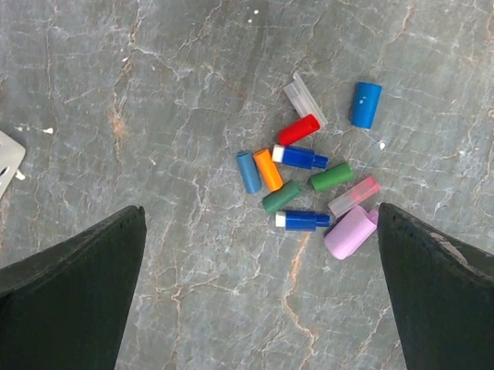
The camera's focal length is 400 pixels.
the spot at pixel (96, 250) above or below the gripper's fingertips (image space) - Below.
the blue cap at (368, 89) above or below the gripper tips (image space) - Above.
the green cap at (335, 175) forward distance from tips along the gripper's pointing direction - 9.9 cm.
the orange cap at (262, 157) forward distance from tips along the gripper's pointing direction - 10.9 cm.
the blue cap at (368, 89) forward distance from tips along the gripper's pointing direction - 13.2 cm.
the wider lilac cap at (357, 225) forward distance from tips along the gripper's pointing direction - 6.9 cm.
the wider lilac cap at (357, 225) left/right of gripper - Right.
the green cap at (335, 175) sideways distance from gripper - 5.5 cm right.
